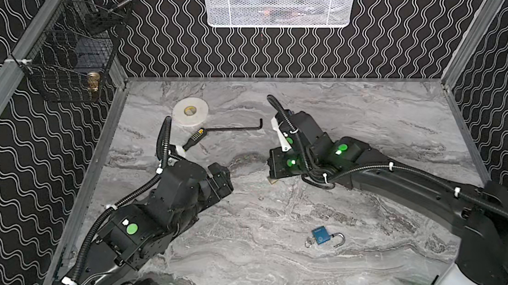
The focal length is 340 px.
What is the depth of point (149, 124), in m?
1.10
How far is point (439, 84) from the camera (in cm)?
123.5
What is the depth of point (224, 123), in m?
1.10
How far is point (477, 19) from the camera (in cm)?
104.8
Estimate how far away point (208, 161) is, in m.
1.01
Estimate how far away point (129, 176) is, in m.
0.98
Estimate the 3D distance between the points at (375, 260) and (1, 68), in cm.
93.7
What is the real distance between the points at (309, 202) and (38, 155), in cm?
68.4
